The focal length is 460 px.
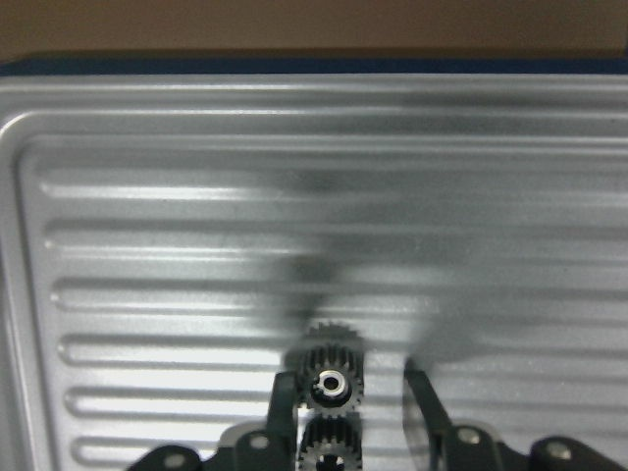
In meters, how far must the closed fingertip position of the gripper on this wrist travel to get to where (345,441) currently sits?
0.02

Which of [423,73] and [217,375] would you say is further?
[217,375]

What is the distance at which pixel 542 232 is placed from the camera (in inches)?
5.58

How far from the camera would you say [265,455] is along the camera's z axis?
0.11 metres

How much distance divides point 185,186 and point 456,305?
0.10 meters

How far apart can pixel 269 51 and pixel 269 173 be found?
0.04 m

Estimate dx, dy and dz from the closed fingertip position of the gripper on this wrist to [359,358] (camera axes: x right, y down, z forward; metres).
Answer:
(0.003, -0.016, -0.007)

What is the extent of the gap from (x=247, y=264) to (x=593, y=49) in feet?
0.40

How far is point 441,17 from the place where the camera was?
13.2 cm

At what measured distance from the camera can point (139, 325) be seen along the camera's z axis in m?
0.15

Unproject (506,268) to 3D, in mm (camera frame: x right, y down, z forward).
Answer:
(60, 10, 145)

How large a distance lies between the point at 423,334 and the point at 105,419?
0.383 feet

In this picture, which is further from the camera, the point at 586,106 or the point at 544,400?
the point at 544,400

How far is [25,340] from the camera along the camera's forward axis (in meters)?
0.16

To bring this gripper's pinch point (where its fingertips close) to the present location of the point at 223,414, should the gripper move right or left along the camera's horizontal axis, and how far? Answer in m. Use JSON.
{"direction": "left", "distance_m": 0.044}

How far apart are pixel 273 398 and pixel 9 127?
0.384 ft

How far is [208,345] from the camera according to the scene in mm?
155

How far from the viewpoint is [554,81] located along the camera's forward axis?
13.1 cm

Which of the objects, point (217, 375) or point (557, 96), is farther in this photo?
point (217, 375)

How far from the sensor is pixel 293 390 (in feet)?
0.47

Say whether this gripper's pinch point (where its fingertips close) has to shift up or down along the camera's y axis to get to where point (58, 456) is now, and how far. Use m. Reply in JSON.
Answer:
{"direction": "down", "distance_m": 0.024}

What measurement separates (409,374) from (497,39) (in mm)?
107

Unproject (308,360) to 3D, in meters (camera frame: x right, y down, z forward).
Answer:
(-0.002, 0.041, 0.148)

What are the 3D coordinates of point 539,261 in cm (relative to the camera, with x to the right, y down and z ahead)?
(7.0, 0.8, 14.4)

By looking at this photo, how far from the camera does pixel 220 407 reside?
0.524ft
